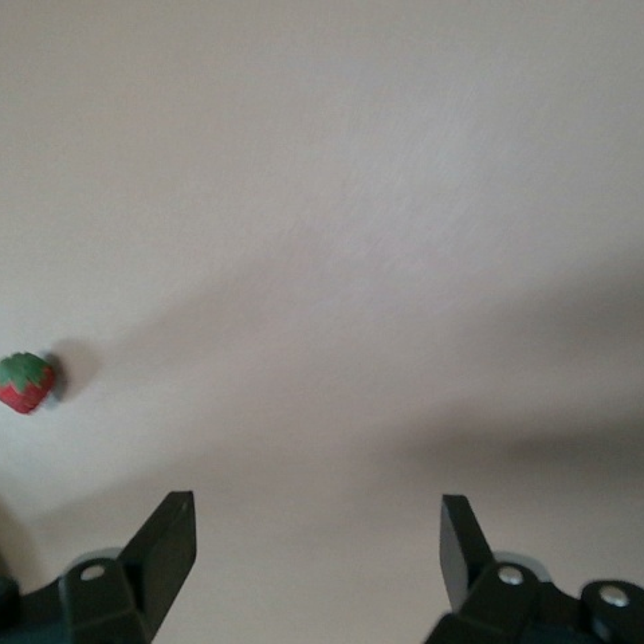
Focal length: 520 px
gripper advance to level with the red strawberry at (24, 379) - 0.17 m
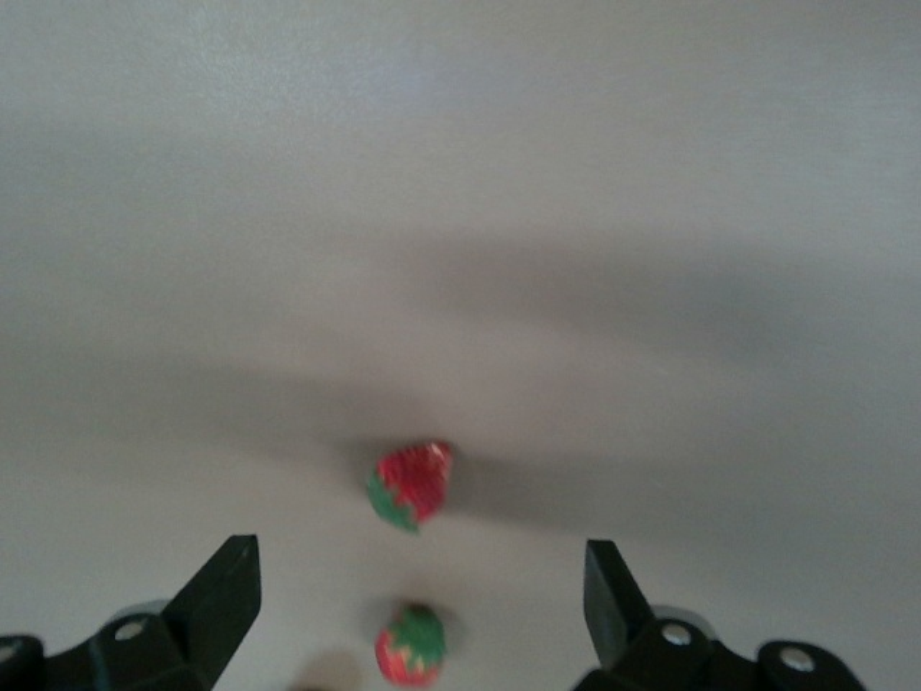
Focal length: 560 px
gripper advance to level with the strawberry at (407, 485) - 0.06 m
